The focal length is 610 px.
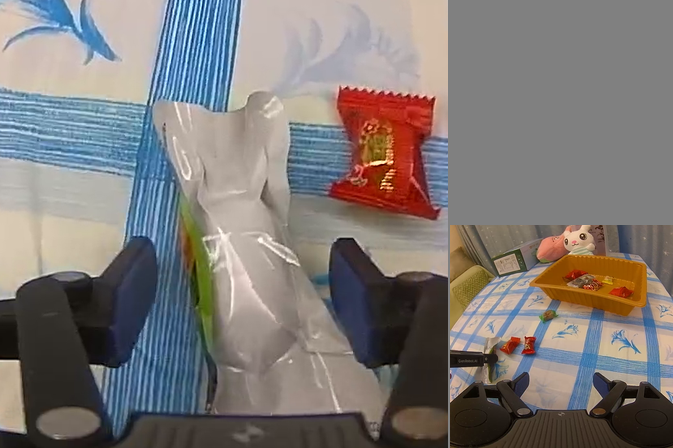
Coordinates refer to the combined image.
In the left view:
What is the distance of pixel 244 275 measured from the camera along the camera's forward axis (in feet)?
0.49

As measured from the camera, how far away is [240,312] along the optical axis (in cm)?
14.6

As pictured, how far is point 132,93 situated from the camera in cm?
20.1

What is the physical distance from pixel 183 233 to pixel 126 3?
9.2cm

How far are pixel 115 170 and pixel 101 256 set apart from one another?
0.03 metres

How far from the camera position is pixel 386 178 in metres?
0.18

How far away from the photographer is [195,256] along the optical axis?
15.9 centimetres

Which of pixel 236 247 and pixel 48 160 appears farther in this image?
pixel 48 160

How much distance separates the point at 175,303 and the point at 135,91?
74 mm

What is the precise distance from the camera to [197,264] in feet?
0.52

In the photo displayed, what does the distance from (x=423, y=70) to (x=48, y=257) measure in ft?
0.48

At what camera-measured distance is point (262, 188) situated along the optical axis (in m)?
0.16

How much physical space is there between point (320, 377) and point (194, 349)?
42mm

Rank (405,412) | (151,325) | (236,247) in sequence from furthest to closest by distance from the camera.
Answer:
(151,325), (236,247), (405,412)

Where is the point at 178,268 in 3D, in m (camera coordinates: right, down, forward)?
(-0.013, 0.013, 0.182)

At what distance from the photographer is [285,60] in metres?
0.21

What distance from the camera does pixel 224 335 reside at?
0.15m

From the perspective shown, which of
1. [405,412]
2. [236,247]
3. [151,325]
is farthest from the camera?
[151,325]

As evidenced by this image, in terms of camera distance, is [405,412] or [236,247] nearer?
[405,412]

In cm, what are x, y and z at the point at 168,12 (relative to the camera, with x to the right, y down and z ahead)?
(-2.1, -7.7, 21.3)

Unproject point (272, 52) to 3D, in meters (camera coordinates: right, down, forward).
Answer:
(0.017, -0.061, 0.210)

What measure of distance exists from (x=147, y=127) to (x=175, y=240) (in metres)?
0.04
